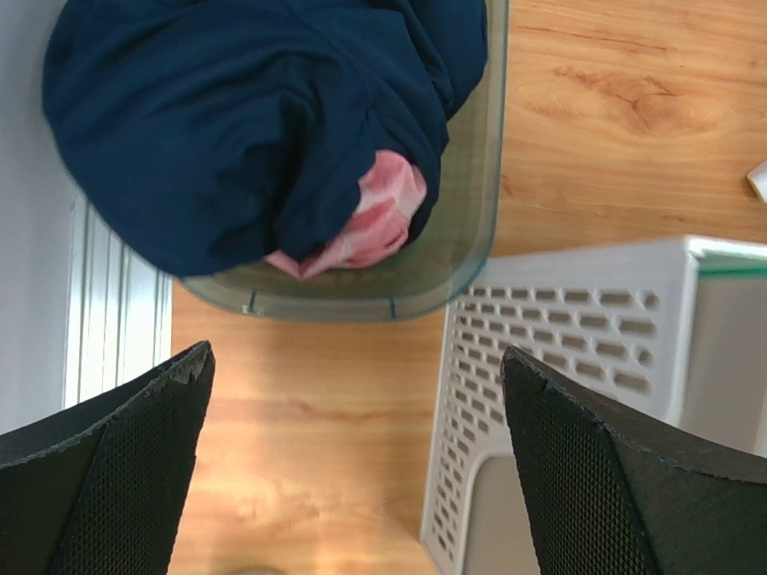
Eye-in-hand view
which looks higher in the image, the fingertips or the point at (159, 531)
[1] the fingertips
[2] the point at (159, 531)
1
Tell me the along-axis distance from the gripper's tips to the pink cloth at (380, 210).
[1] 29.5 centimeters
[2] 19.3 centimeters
2
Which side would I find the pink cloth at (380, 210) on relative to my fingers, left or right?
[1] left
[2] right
2
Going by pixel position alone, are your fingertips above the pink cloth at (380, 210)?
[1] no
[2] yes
1
